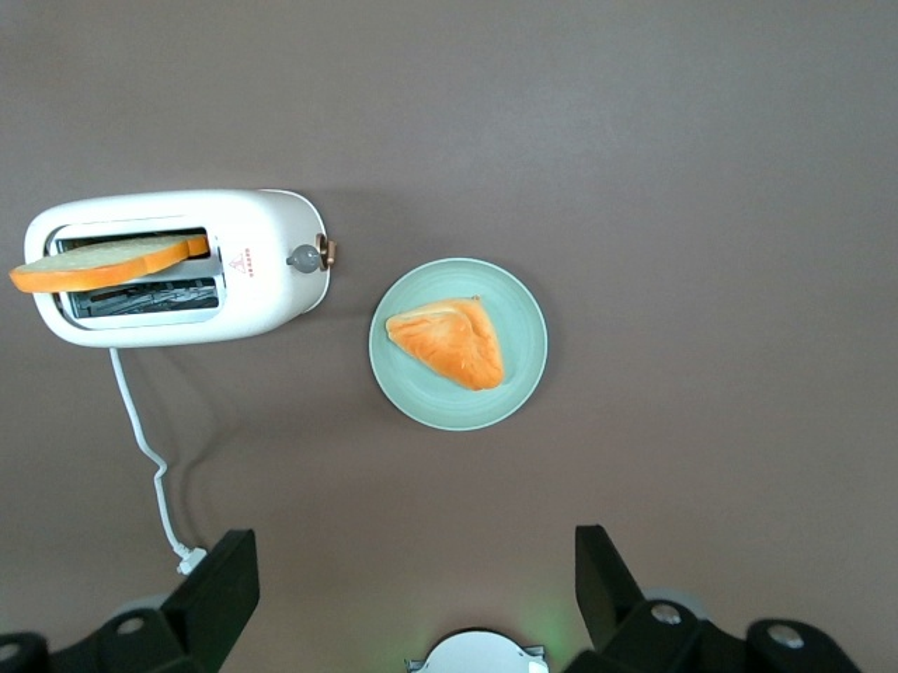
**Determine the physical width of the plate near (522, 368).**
About 20.1 cm, judging by the image.

